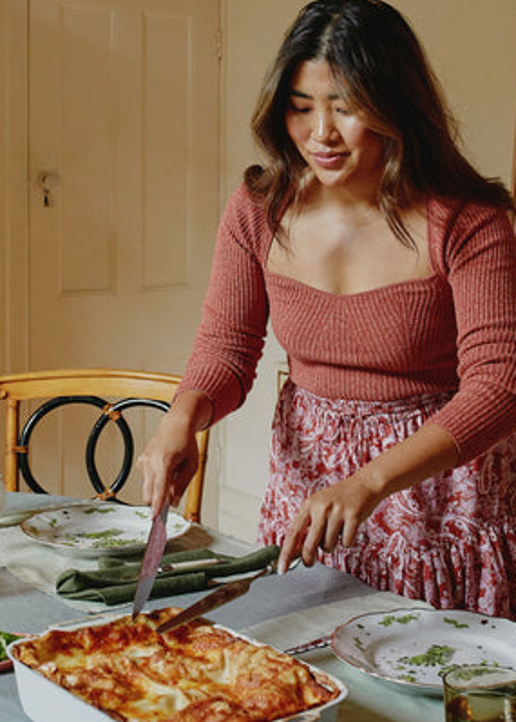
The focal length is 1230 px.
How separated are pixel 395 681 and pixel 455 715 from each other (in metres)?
0.20

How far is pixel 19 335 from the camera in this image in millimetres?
4070

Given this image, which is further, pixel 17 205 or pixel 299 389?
pixel 17 205

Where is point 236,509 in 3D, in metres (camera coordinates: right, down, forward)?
(-0.08, 0.55, 4.60)

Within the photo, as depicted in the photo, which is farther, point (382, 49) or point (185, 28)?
point (185, 28)

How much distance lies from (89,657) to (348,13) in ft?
3.35

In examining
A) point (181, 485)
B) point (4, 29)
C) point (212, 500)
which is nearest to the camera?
point (181, 485)

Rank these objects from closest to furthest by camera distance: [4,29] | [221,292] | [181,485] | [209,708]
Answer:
[209,708] → [181,485] → [221,292] → [4,29]

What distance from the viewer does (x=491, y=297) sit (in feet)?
5.86

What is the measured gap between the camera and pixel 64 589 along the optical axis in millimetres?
1586

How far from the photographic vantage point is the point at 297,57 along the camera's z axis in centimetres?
181

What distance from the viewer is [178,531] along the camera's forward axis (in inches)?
73.5

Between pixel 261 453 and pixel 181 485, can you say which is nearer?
pixel 181 485

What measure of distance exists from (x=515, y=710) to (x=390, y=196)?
992 mm

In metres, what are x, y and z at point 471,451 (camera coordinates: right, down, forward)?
(0.29, 0.12, 1.69)

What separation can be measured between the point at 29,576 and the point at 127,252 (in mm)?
2740

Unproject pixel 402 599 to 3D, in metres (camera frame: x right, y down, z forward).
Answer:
(0.18, 0.31, 1.59)

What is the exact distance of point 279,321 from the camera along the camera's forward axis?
201cm

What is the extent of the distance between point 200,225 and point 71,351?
70cm

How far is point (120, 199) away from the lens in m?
4.30

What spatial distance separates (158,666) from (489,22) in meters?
2.79

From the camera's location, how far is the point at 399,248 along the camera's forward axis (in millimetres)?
1904

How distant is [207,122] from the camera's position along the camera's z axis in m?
4.50
